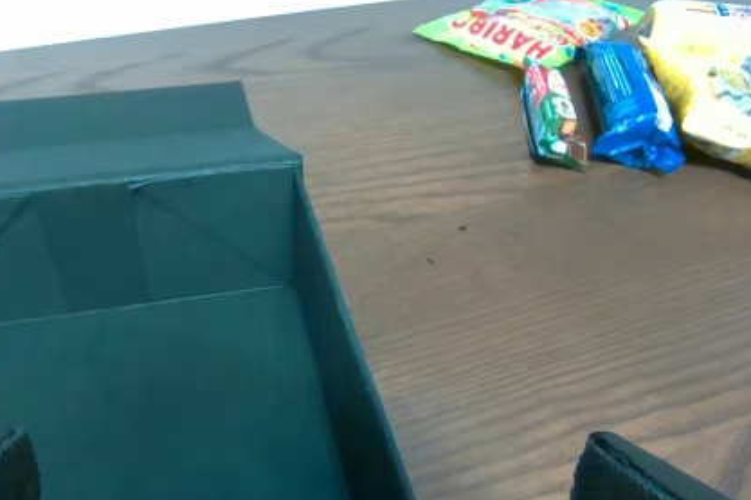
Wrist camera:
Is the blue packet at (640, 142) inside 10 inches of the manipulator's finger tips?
No.

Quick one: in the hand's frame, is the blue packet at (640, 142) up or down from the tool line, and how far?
Down: 1.3 inches.

